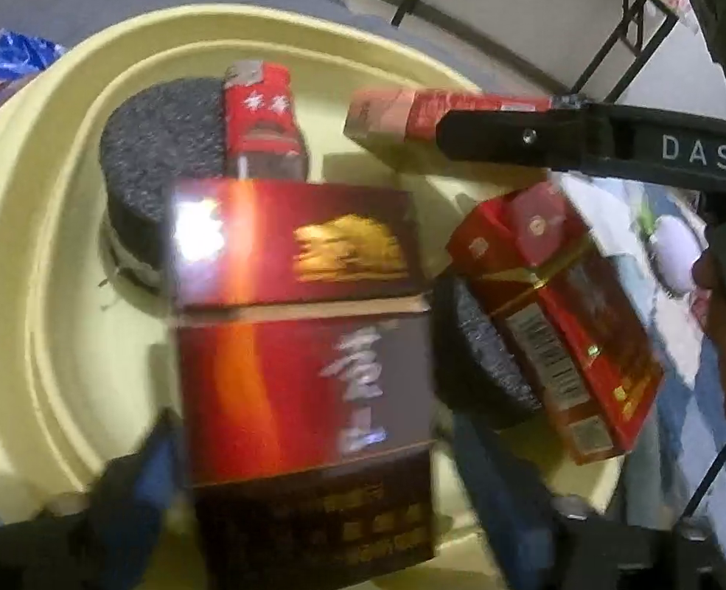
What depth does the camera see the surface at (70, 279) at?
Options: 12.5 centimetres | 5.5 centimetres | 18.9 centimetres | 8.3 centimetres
12.5 centimetres
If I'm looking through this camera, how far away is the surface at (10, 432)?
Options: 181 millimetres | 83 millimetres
83 millimetres
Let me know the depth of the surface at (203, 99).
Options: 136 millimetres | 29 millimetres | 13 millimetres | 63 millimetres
136 millimetres
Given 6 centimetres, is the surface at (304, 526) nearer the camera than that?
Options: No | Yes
No
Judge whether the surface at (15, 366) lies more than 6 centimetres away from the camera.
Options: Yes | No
Yes
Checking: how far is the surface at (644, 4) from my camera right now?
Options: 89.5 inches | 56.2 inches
56.2 inches
